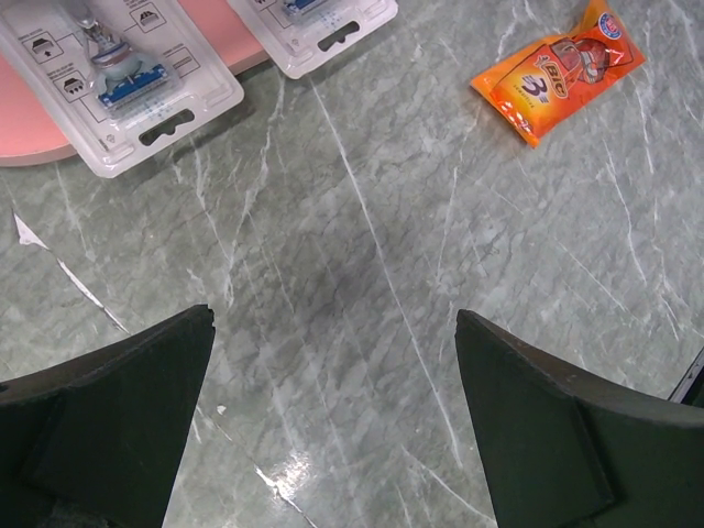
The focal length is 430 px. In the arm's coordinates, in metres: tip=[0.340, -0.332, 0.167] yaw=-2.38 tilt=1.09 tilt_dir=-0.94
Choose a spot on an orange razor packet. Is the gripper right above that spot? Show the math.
Orange razor packet: at (541, 85)
Where the gripper would land: (289, 333)
Offset right in the picture ~ 0.191 m
Offset up in the picture ~ 0.200 m
Picture right, in the arm's axes = (cos(yaw), sin(yaw)) = (cos(-2.38), sin(-2.38)) = (-0.724, -0.690)
Picture up, in the arm's axes = (-sin(yaw), cos(yaw)) = (0.690, -0.724)
Move = offset right * picture right + offset up * picture up = 0.191 * (-0.724, -0.690) + 0.200 * (0.690, -0.724) = (0.000, -0.277) m
New position = tip + move = (0.340, -0.332) + (0.000, -0.277) = (0.340, -0.609) m
Distance to move = sqrt(0.000**2 + (-0.277)**2) = 0.277 m
Lined up (within 0.02 m)? 0.277 >= 0.02, so no
